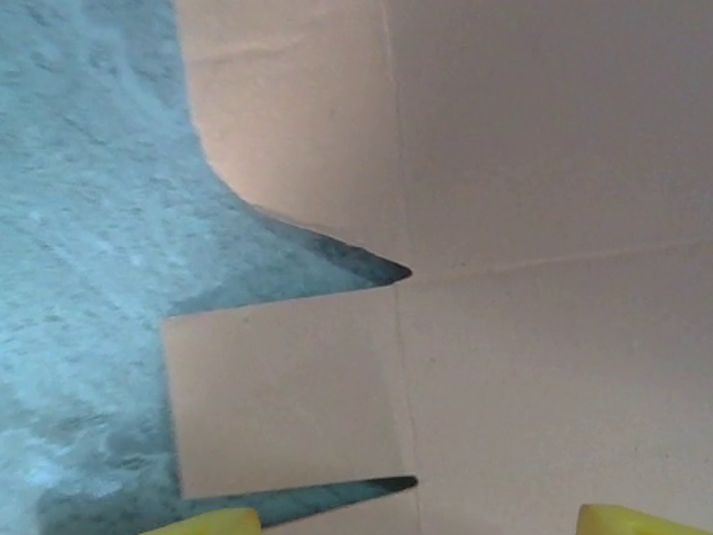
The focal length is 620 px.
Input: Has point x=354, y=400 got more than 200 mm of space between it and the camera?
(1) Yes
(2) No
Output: 2
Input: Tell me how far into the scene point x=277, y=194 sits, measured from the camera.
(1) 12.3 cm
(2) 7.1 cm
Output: 1
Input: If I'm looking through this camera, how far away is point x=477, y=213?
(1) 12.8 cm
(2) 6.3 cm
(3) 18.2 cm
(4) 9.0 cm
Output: 1
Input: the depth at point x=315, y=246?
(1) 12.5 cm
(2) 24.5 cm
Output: 1
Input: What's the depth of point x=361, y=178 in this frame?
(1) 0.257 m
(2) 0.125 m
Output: 2
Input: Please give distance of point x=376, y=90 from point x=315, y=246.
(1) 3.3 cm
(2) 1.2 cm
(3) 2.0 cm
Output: 1
